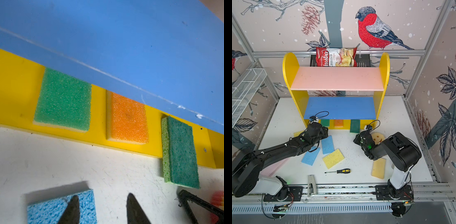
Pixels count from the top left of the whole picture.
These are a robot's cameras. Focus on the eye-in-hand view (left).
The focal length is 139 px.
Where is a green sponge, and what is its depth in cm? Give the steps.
Location: (63, 99)
Opposite edges: (39, 94), (90, 106)
Apparent size = √((90 − 39)² + (106 − 94)²) = 52 px
Actual size ≈ 6.6 cm
Distance = focal length × actual size / apparent size = 139 × 6.6 / 52 = 17.6 cm
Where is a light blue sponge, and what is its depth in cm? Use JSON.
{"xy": [51, 220], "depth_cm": 15.0}
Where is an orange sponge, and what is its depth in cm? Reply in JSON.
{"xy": [129, 119], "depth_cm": 22.2}
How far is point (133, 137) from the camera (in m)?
0.214
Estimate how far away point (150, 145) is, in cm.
25.4
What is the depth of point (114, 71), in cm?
8.1
